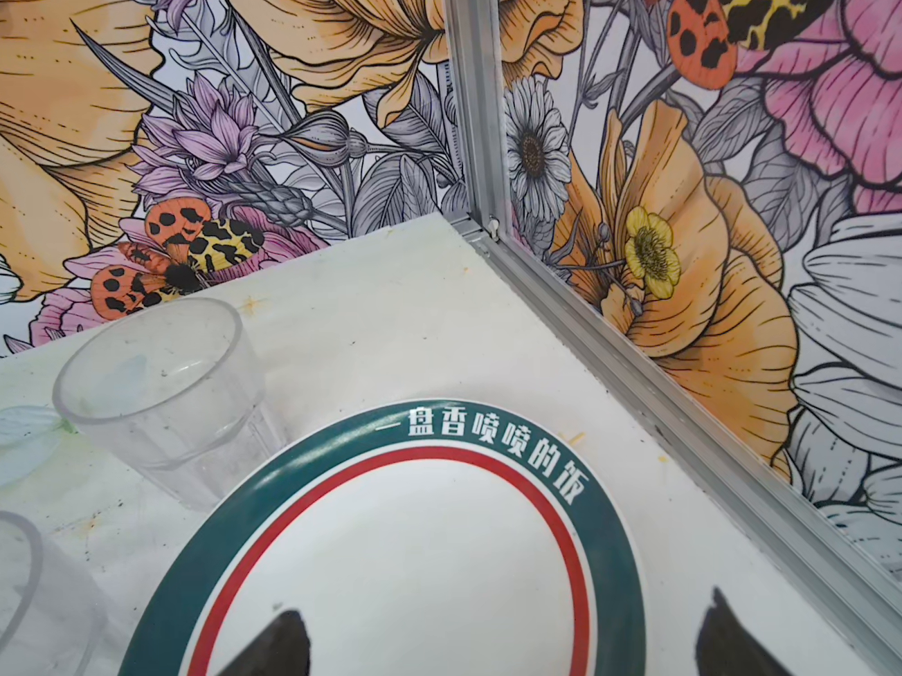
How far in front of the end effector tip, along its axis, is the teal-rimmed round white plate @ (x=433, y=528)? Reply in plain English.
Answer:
Around 10.6 cm forward.
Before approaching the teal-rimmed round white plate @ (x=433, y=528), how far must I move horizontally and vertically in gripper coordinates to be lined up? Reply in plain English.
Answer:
Shift 3.0 cm to the left and 7.6 cm down.
